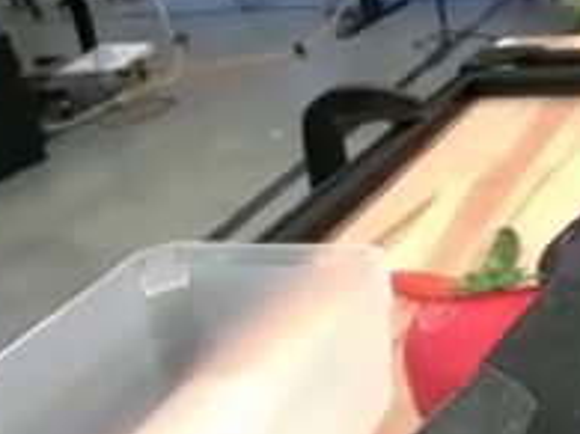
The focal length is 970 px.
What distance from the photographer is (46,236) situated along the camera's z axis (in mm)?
3334

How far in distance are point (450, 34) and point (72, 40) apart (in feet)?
6.338

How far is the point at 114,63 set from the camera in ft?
15.105

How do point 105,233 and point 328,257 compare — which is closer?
point 328,257

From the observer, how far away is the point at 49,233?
3.357 meters

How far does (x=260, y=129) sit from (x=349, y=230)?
333.8cm

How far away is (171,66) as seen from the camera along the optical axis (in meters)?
4.938

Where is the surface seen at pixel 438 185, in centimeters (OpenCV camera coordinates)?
(10.0, -2.1, 64.9)

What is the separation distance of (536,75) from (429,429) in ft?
2.499

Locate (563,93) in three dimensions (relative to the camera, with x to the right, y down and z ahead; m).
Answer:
(0.223, -0.101, 0.767)

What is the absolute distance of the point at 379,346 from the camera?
413 millimetres

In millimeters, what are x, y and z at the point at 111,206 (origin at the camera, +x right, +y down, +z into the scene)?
(-568, -45, 3479)

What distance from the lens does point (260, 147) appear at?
12.282ft

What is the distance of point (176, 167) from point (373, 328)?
3333 millimetres

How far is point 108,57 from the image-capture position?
15.334ft

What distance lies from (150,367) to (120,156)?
352.4 centimetres

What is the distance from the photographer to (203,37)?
533.6 centimetres

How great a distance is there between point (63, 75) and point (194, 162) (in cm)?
104.3

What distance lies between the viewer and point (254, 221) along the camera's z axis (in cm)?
306.2

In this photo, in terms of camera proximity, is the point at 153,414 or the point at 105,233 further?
the point at 105,233
